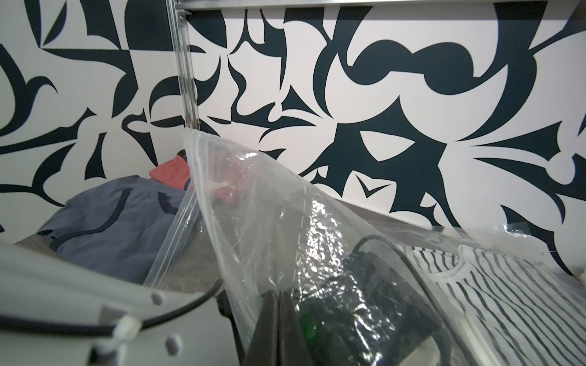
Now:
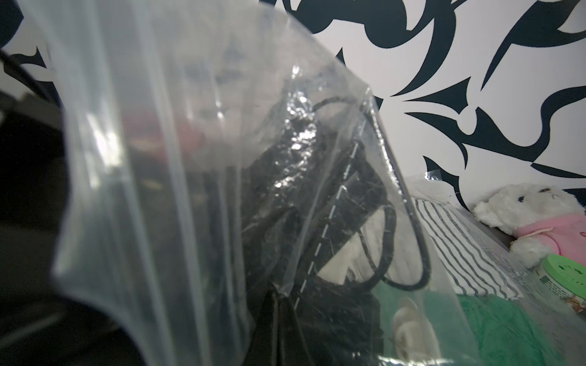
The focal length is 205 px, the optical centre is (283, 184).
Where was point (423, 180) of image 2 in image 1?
[503, 233]
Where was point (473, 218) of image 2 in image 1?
[580, 287]
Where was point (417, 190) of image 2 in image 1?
[495, 245]
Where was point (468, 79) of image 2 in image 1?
[558, 123]
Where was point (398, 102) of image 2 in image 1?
[466, 147]
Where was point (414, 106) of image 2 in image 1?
[487, 151]
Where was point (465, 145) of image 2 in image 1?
[560, 196]
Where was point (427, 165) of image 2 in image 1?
[507, 216]
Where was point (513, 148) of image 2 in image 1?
out of view
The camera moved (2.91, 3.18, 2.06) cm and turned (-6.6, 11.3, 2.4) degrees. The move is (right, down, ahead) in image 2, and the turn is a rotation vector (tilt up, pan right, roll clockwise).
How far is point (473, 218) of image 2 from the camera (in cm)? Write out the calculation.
Same point in image 1: (580, 287)
Lens distortion: small, but non-square pixels can throw off triangulation
Depth ≈ 44.5 cm
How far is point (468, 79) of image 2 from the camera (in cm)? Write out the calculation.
Same point in image 1: (558, 123)
Lens distortion: small, but non-square pixels can throw off triangulation
Depth ≈ 39.4 cm
